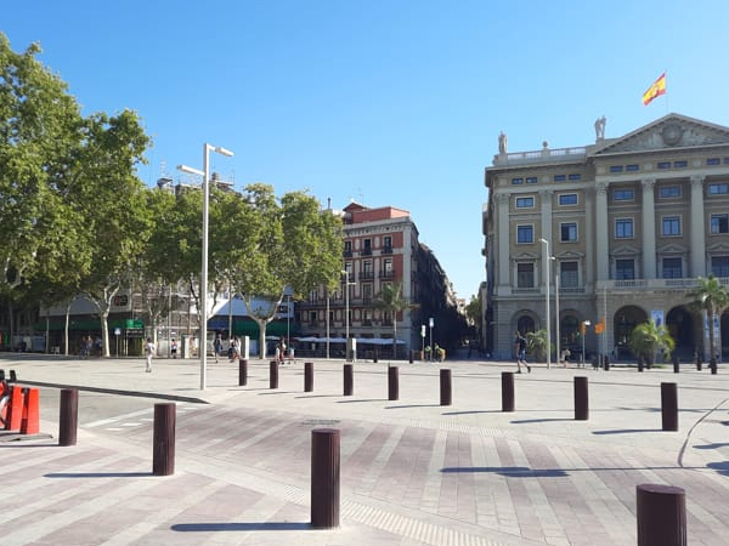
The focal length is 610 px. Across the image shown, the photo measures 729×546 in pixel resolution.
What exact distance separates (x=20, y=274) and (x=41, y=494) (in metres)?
23.7

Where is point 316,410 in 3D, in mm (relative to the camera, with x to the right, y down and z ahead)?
(-1107, 3163, 14062)

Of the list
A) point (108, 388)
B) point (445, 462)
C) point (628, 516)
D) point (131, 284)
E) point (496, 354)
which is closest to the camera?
point (628, 516)

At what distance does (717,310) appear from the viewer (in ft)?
163

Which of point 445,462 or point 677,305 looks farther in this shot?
point 677,305

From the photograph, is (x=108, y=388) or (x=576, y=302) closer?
(x=108, y=388)

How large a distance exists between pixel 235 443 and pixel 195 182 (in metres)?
67.3

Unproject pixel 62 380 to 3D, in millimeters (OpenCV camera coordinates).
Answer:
(-10745, 3829, 21324)

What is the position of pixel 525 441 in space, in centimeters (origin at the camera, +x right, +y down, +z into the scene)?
(273, 287, 1064)

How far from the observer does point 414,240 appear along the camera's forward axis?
7106cm

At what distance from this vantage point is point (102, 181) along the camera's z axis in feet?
87.0

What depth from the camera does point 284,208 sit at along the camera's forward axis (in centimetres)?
4661

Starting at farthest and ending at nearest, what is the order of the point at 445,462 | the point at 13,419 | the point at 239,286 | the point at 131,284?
1. the point at 131,284
2. the point at 239,286
3. the point at 13,419
4. the point at 445,462

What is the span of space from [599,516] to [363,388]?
13500 mm

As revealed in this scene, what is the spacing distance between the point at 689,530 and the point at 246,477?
4.92 meters

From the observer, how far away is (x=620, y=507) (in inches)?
265

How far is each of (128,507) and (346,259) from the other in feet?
211

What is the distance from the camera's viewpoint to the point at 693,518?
20.9ft

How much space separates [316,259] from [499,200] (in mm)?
24809

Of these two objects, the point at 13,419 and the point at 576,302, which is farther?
the point at 576,302

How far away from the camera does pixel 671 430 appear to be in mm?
11709

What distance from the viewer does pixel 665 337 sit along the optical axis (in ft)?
132

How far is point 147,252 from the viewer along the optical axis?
43324 mm
